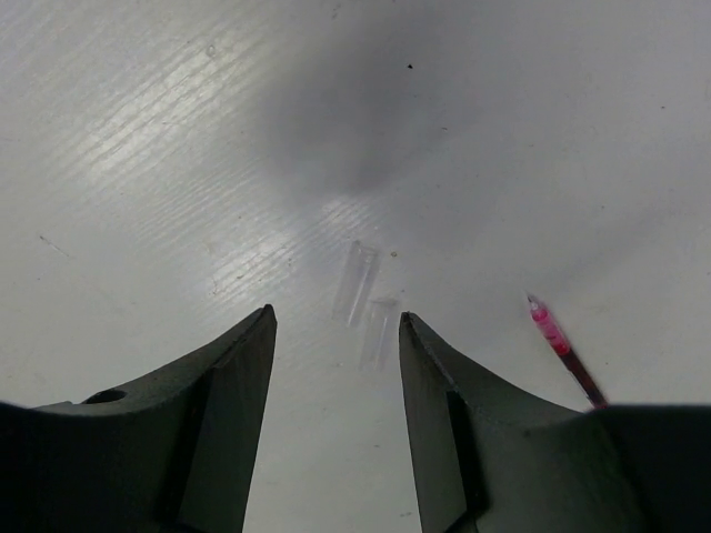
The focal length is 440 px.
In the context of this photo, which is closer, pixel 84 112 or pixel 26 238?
pixel 84 112

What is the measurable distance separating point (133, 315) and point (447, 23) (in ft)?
0.65

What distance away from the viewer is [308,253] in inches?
8.45

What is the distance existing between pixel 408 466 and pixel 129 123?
26.8cm

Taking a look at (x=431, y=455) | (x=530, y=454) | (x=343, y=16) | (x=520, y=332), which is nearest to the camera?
(x=530, y=454)

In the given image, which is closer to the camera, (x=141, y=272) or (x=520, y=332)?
(x=141, y=272)

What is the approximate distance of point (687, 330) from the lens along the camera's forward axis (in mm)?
268

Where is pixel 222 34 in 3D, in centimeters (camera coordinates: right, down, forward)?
(-5.1, -9.0, 16.6)

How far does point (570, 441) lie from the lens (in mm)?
39

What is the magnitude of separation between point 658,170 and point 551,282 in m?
0.07

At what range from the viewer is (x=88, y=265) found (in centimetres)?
20.5

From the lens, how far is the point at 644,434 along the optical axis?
3.2 centimetres

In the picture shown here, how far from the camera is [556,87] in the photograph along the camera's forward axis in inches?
7.44

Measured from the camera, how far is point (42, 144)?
0.18 metres

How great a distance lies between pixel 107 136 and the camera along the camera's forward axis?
0.587ft

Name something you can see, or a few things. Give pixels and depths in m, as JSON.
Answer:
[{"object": "red pen", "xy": [561, 353], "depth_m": 0.259}]

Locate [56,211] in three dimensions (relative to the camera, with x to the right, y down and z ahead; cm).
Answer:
(-13.2, -2.6, 19.1)

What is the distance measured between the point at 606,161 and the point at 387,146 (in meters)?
0.11
